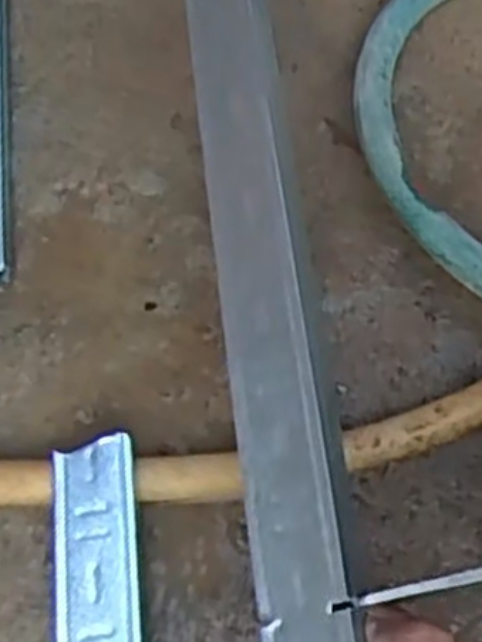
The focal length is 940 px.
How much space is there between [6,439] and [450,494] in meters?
0.21

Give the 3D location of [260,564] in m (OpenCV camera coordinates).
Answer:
(0.008, 0.081, 0.343)

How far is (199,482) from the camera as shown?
0.45 meters

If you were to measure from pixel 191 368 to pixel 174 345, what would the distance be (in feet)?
0.05

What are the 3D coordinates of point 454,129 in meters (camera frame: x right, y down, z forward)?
(0.117, -0.104, 0.502)

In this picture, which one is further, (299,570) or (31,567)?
(31,567)

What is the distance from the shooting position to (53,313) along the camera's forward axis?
1.639 feet

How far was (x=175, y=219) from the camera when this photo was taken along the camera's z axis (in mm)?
508

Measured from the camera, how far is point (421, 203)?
0.45m

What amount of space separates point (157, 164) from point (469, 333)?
192 millimetres

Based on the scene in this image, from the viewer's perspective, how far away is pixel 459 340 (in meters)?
0.47

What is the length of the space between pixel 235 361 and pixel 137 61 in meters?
0.24

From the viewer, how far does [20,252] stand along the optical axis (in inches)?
20.18

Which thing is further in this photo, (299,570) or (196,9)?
(196,9)

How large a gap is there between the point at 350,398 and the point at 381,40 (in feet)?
0.62

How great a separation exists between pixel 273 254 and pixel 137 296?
5.77 inches

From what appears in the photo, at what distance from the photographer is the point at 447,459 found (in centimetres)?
45.7

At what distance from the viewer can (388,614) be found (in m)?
0.32

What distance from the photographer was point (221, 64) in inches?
16.14

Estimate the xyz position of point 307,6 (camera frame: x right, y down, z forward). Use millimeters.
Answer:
(38, -187, 540)
